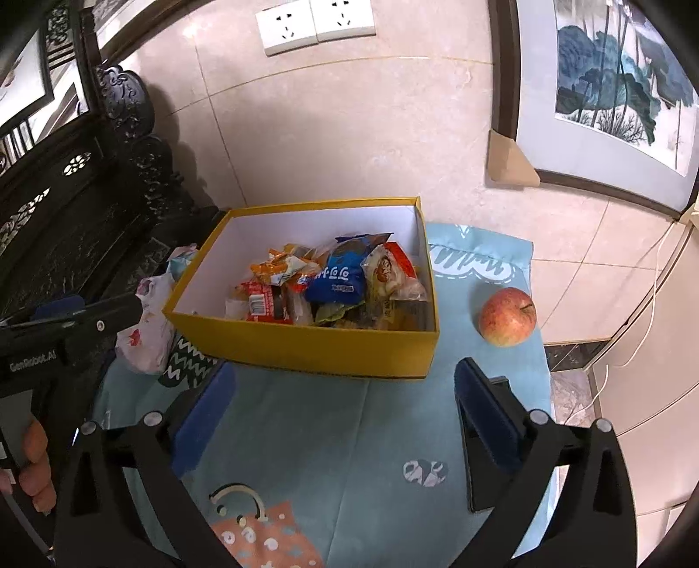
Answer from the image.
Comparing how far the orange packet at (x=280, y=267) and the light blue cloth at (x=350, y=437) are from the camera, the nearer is the light blue cloth.
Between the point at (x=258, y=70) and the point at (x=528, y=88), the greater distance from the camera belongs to the point at (x=258, y=70).
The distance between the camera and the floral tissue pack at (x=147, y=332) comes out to 0.351 meters.
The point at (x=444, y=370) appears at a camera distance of 0.312 meters.
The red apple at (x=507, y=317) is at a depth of 0.274 meters.
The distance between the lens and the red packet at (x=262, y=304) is 0.308 meters.
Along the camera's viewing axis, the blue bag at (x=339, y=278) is 0.304 meters out.
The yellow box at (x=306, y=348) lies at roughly 0.270 meters from the camera.
